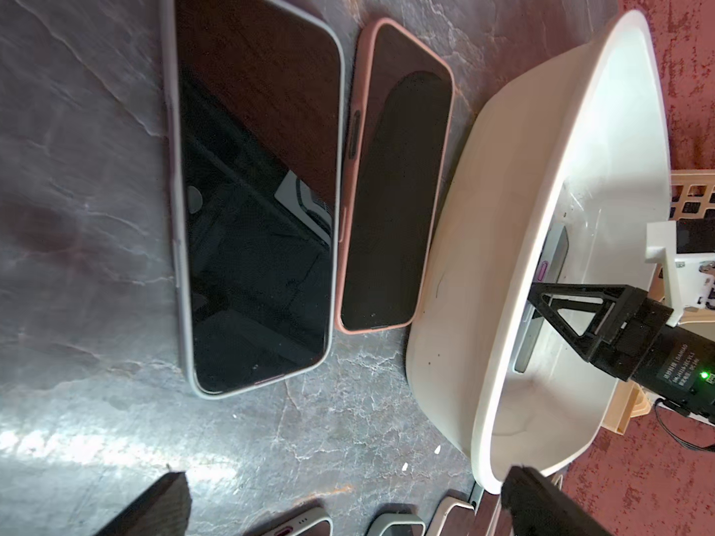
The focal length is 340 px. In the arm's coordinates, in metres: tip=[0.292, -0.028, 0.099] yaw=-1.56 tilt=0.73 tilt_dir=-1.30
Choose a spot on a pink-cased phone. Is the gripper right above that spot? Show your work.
Pink-cased phone: at (367, 38)
Going straight down, the gripper lands at: (240, 376)
Offset right in the image ≈ 0.080 m
Offset up in the image ≈ 0.140 m
Image right, in the arm's axes = (cos(yaw), sin(yaw)) = (cos(-1.56), sin(-1.56)) = (0.011, -1.000)
Image up, in the arm's axes = (-sin(yaw), cos(yaw)) = (1.000, 0.011)
Move = offset right × image right + offset up × image up = 0.080 × (0.011, -1.000) + 0.140 × (1.000, 0.011) = (0.141, -0.078) m
New position = tip + move = (0.292, -0.028) + (0.141, -0.078) = (0.433, -0.106) m
Distance to move = √(0.141² + (-0.078)²) = 0.161 m
Lined up (within 0.02 m)? 0.161 ≥ 0.02, so no
